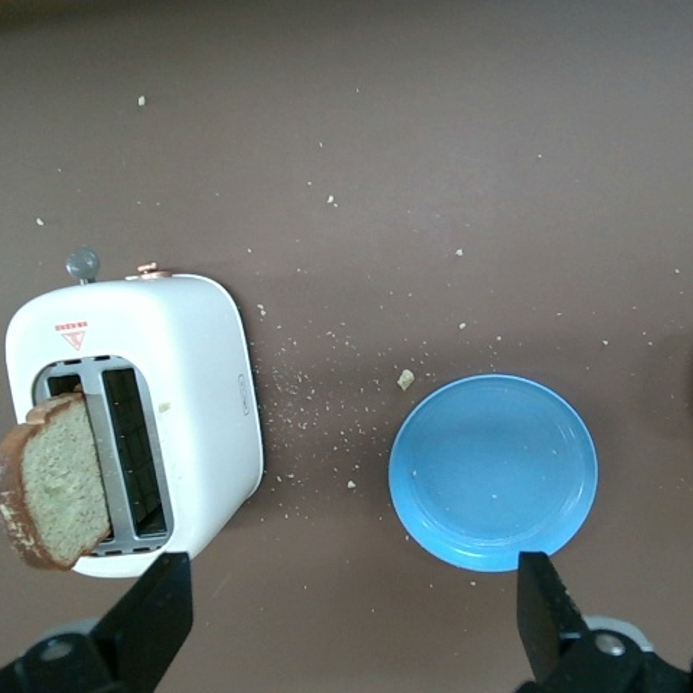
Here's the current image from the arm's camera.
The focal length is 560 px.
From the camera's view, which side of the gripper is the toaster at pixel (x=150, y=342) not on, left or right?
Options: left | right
right
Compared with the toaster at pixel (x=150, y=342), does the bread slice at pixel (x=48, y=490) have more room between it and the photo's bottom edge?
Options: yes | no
no
